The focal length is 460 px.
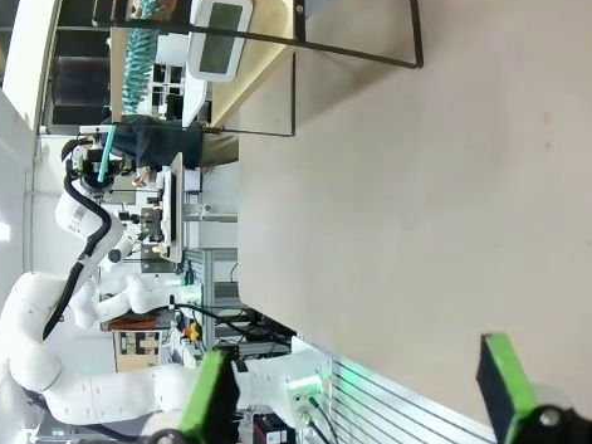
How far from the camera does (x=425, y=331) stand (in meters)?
0.486

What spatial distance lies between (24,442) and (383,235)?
5.764 metres

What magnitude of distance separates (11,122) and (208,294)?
3.783 metres

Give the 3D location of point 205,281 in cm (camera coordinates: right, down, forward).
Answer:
(-50.1, 32.7, 244.1)

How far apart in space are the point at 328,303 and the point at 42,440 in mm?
5725

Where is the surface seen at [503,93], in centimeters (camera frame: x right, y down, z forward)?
(19.3, -12.0, 37.7)

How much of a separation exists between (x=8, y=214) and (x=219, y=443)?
5.546 meters

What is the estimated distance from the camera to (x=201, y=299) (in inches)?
95.32

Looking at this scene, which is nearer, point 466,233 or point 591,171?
point 591,171

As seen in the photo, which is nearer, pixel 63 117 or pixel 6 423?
pixel 6 423

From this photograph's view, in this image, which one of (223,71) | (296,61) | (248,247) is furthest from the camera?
(248,247)

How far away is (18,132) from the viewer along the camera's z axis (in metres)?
4.712

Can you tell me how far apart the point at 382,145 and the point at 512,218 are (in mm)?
240

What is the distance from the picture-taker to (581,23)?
0.288m

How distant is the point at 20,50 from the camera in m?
4.621

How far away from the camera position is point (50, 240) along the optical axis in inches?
219.30

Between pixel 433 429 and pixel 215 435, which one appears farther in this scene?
pixel 433 429

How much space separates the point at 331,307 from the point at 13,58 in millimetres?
5723

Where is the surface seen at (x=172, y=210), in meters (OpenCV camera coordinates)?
(-0.685, -0.063, 2.438)

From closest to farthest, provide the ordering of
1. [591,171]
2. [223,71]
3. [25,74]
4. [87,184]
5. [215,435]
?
[215,435] → [591,171] → [223,71] → [87,184] → [25,74]

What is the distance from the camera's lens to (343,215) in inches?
26.61

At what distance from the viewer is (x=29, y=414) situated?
4.776 m

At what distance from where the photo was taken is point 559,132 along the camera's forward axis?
12.61 inches
